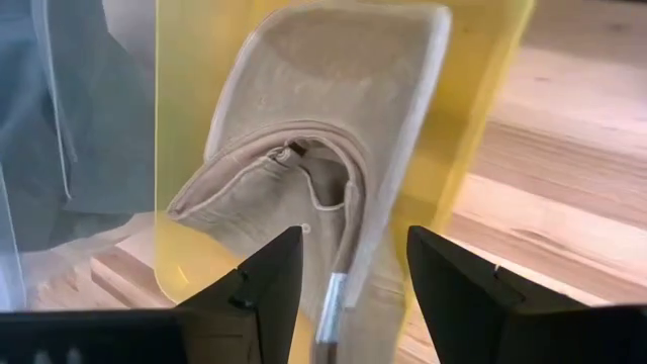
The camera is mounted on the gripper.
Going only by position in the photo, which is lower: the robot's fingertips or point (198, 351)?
point (198, 351)

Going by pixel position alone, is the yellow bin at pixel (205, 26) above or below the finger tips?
above

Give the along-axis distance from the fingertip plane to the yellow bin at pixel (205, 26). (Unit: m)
0.160

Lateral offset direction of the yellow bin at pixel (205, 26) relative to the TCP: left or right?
left

